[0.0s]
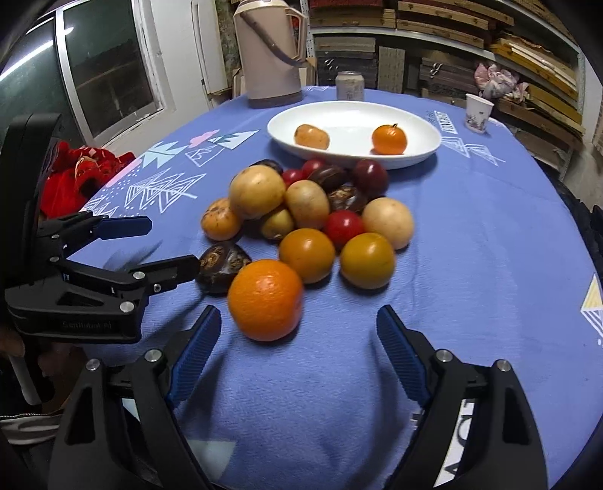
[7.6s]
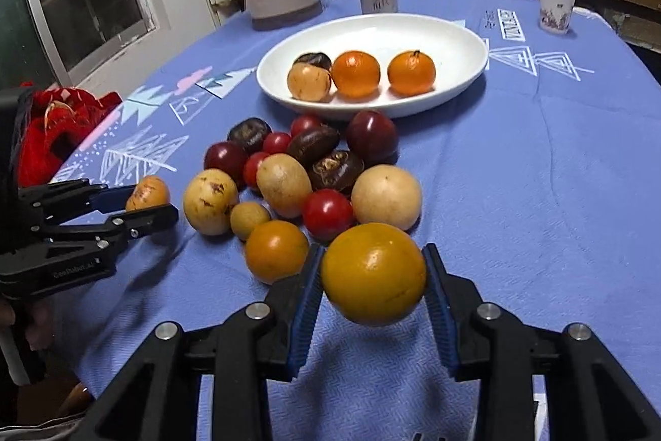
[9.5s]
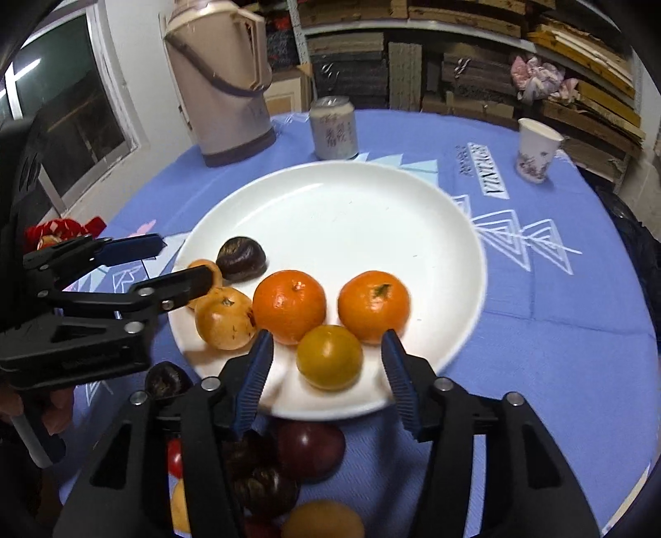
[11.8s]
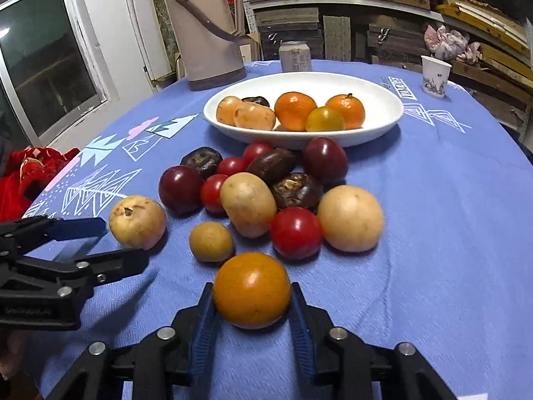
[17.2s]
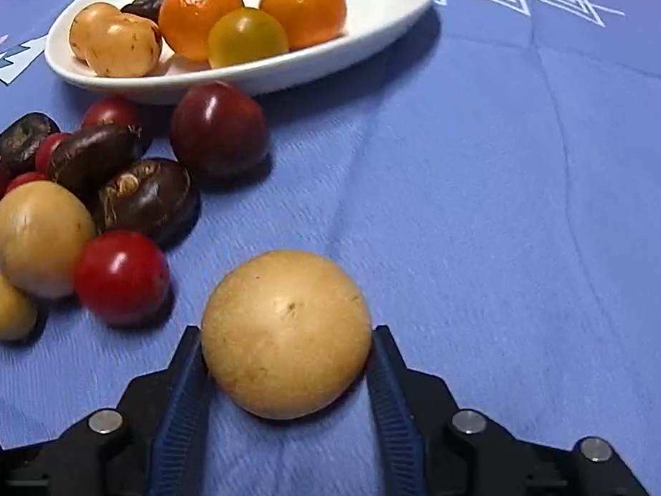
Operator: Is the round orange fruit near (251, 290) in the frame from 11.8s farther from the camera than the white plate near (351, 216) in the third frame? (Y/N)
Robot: N
